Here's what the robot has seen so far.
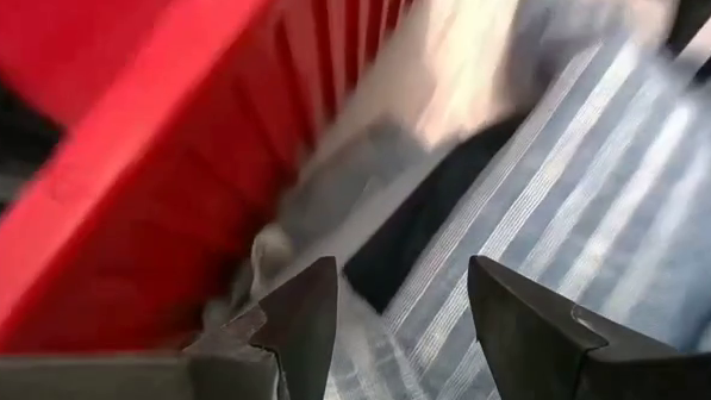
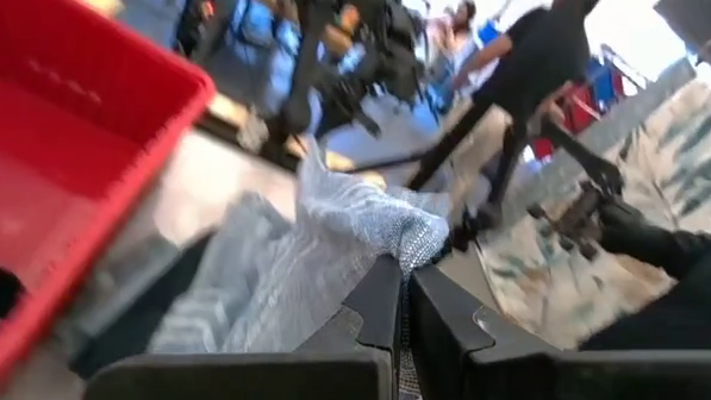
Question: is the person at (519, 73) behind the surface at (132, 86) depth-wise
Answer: yes

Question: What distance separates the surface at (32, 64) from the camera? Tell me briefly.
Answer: I'd say 65.7 cm.

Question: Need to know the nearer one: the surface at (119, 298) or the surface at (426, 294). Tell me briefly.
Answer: the surface at (426, 294)

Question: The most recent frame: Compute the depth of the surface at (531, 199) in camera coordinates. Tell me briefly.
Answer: The surface at (531, 199) sits about 300.6 cm away.

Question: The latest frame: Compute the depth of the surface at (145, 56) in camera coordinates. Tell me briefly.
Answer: About 63.3 cm.

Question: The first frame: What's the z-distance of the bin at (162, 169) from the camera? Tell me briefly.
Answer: That's 11.8 cm.

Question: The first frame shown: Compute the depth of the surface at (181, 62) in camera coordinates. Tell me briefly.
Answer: That's 10.6 cm.

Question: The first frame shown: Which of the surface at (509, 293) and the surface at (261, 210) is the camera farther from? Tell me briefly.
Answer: the surface at (261, 210)

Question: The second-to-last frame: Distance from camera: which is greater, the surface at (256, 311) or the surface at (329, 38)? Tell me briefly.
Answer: I'd go with the surface at (329, 38).

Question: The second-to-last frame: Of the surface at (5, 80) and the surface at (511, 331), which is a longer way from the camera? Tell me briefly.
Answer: The surface at (5, 80) is the farther one.

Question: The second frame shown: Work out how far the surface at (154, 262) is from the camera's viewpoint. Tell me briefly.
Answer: Maybe 59.8 cm.

